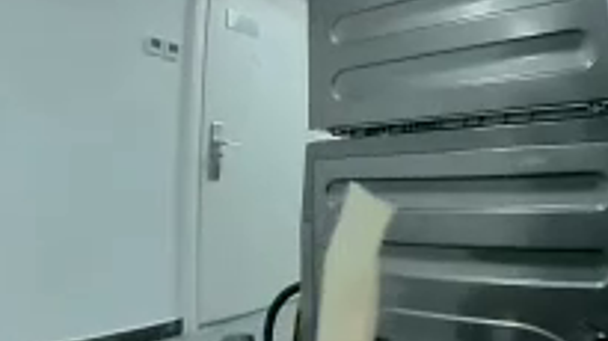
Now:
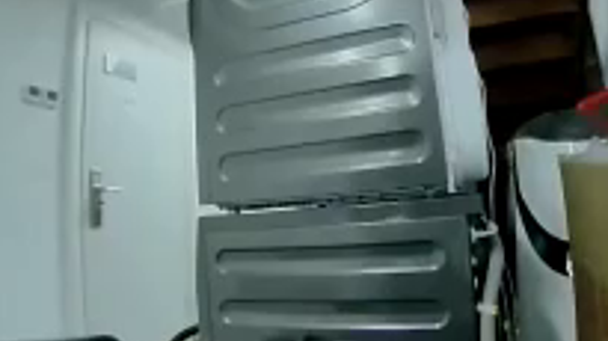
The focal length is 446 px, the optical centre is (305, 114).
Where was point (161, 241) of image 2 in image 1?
[280, 196]
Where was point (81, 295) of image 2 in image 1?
[196, 246]
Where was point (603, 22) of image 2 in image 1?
out of view
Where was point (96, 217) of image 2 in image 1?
[215, 170]
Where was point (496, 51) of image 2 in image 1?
out of view
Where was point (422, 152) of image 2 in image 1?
[587, 57]
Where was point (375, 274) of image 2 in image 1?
[524, 213]
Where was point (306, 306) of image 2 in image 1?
[436, 252]
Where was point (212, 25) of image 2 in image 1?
out of view
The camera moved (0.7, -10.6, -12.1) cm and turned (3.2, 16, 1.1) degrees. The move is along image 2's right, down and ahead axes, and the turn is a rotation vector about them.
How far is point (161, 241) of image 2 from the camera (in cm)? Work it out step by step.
Match in image 1: (280, 196)
Lens distortion: too large to triangulate
Estimated depth ~ 272.5 cm
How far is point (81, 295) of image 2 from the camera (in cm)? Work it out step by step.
Match in image 1: (196, 246)
Lens distortion: too large to triangulate
Estimated depth ~ 209.2 cm
